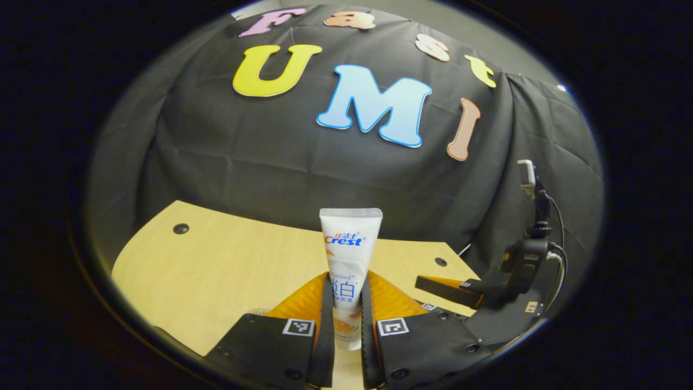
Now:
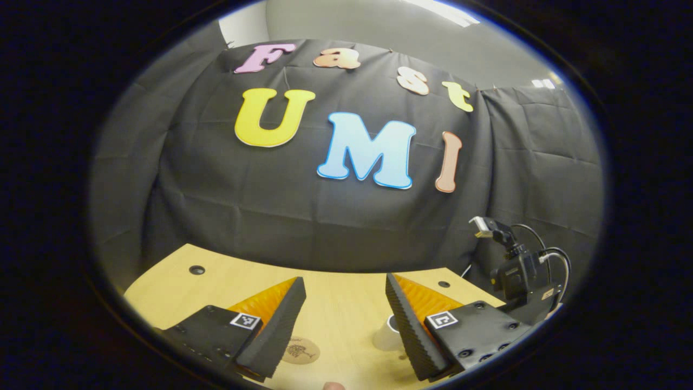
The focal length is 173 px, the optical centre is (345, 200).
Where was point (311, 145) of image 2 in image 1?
[313, 95]
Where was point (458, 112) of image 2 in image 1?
[480, 84]
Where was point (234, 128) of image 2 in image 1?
[232, 81]
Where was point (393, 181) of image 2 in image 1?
[400, 137]
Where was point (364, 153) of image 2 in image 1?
[370, 104]
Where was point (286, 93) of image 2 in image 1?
[290, 47]
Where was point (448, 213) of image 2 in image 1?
[456, 183]
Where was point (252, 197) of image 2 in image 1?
[245, 148]
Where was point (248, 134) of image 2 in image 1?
[246, 85]
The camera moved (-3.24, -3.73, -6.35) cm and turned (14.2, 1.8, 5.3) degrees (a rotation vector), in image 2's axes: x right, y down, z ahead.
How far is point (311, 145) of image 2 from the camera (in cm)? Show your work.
In image 1: (313, 95)
Lens distortion: too large to triangulate
Estimated depth ≈ 69.5 cm
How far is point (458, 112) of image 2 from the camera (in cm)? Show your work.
In image 1: (480, 84)
Lens distortion: too large to triangulate
Estimated depth ≈ 80.4 cm
